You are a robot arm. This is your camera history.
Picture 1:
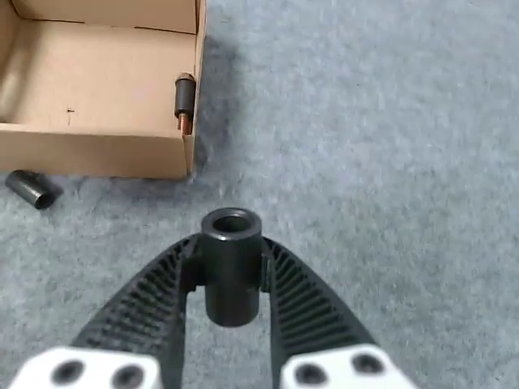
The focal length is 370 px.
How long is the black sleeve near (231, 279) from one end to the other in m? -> 0.043 meters
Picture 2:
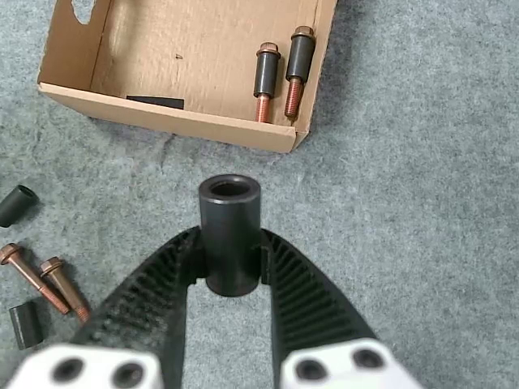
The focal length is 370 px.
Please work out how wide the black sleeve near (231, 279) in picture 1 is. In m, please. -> 0.019 meters
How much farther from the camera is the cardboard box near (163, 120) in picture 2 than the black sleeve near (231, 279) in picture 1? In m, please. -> 0.155 meters
